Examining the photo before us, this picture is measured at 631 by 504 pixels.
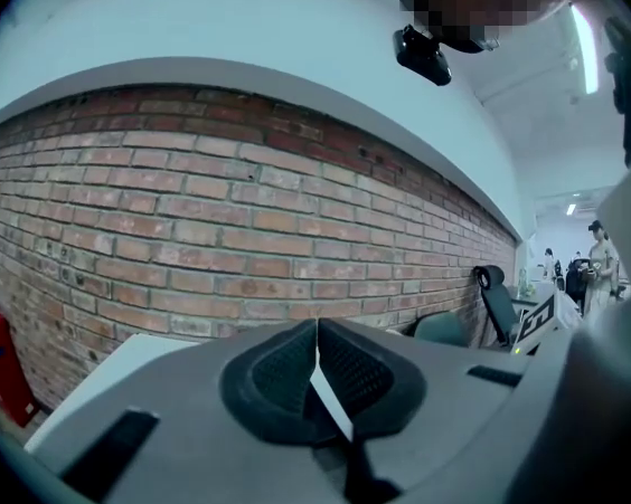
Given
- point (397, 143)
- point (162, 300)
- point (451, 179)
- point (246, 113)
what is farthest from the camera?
point (451, 179)

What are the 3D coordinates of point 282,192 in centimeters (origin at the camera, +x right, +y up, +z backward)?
(-8.6, 15.4, -41.7)

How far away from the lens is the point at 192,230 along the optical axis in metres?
0.342

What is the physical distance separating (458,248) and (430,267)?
1.000 ft

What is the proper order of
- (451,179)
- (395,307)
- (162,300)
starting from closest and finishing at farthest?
(162,300)
(395,307)
(451,179)

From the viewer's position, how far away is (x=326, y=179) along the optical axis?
460 millimetres

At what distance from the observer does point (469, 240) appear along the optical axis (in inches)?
32.17

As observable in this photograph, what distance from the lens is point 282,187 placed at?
0.416m

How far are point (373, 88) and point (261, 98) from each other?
33.7 cm

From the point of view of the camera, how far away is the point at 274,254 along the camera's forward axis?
0.417 m

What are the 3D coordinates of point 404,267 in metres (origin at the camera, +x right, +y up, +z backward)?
(0.330, -0.062, -0.587)

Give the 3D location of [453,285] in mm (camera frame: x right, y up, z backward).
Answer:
(730, -191, -749)

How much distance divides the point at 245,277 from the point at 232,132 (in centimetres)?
38.4

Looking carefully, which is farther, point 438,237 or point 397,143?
point 438,237

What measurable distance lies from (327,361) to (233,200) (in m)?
0.394

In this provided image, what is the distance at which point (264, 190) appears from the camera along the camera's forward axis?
400 mm

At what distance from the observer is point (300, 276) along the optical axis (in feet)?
1.453

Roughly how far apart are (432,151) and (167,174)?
832 mm

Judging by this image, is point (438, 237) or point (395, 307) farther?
point (438, 237)

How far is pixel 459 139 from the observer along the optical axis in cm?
56.2

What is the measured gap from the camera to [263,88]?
1.029 ft

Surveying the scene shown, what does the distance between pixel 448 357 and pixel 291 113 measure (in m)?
0.597

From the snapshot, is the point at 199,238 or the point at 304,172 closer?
the point at 199,238
